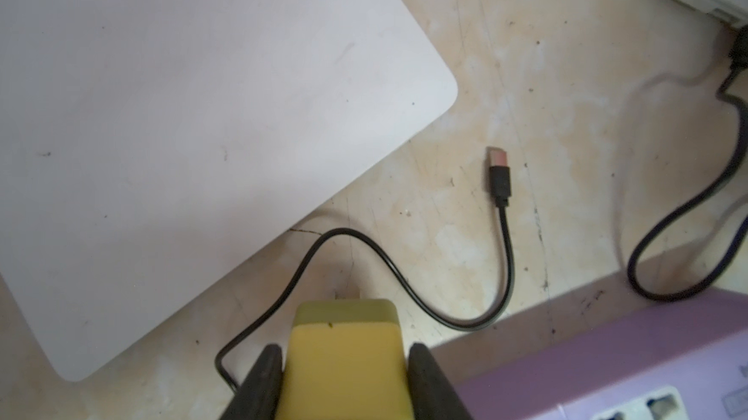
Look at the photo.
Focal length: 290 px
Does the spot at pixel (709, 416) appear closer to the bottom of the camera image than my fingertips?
Yes
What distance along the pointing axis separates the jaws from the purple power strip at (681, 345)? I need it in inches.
About 0.4 in
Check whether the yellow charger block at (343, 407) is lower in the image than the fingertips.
Yes
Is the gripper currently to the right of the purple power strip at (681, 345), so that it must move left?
No
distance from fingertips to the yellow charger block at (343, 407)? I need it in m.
About 0.015 m
